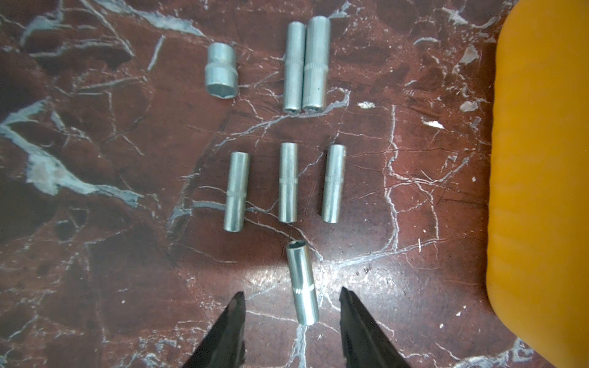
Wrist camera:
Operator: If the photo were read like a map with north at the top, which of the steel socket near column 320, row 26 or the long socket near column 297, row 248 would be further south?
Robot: the long socket
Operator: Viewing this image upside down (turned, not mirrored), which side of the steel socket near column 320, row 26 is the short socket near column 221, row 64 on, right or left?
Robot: right
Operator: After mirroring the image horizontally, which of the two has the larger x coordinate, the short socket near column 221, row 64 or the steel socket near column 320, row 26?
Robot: the short socket
